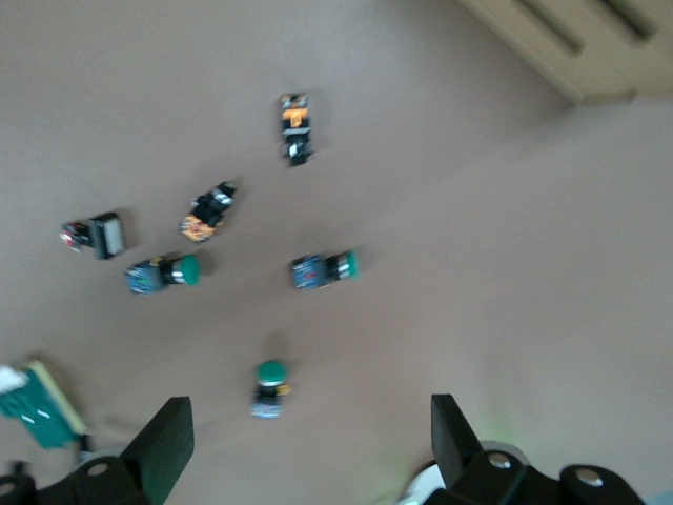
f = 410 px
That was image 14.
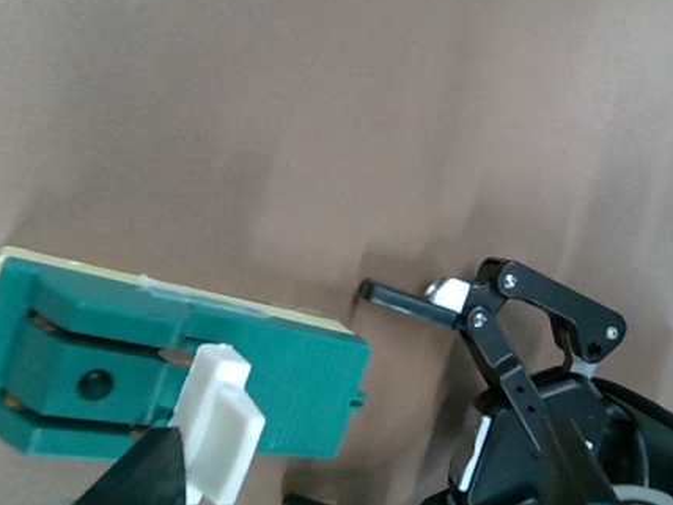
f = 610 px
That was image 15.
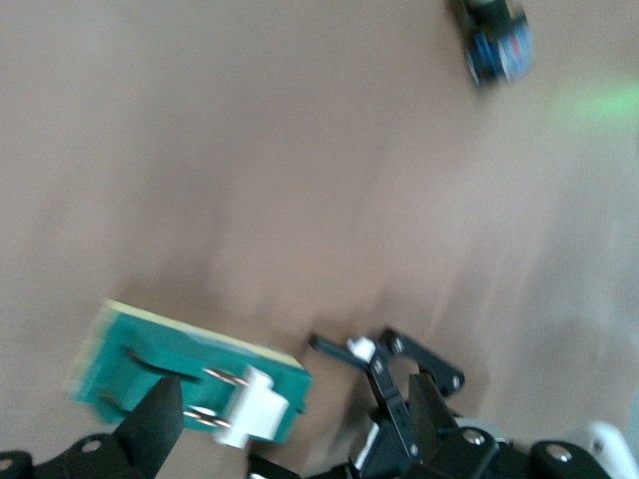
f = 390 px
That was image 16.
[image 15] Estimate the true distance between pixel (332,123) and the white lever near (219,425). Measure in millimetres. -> 122 millimetres
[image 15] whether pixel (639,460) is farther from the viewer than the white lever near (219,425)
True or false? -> true
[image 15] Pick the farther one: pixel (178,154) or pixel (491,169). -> pixel (491,169)
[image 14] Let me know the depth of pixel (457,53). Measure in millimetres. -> 457 millimetres
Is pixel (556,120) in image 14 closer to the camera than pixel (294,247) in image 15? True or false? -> false
